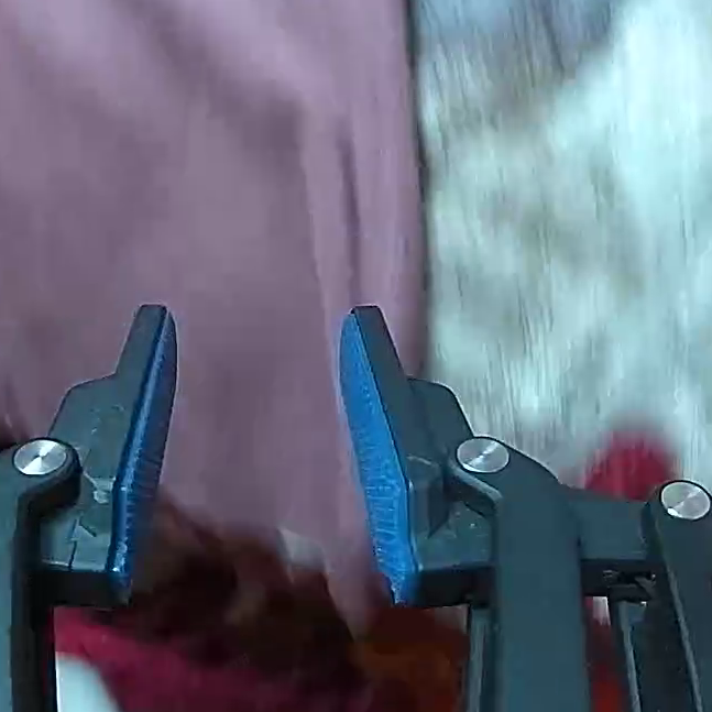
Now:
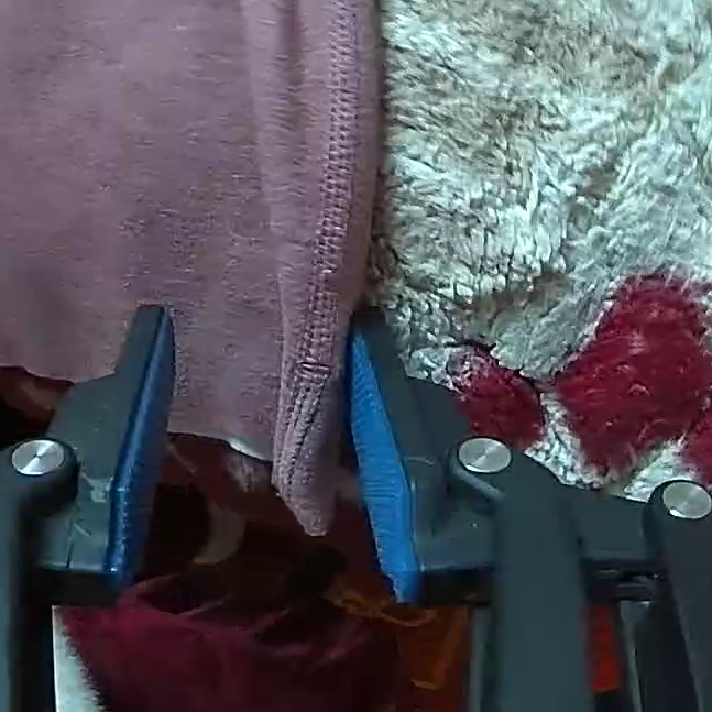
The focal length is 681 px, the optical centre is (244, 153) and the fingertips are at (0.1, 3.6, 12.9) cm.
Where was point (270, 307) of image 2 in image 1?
[324, 440]
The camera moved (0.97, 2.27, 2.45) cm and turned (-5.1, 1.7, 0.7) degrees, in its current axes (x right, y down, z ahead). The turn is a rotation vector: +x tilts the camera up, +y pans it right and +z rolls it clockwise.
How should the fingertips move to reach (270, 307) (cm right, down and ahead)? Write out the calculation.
Match in image 1: (324, 440)
Lens distortion: too large to triangulate
Depth ≈ 12.1 cm
Right of the camera = (x − centre x) × depth ÷ focal length = (270 − 244) × 12.1 ÷ 681 = 0.5 cm
Down from the camera = (y − centre y) × depth ÷ focal length = (307 − 153) × 12.1 ÷ 681 = 2.7 cm
Offset = (right, down, depth) − fingertips = (0.5, 2.7, 12.1) − (0.1, 3.6, 12.9) = (0.4, -0.9, -0.8) cm
Between the fingers? maybe
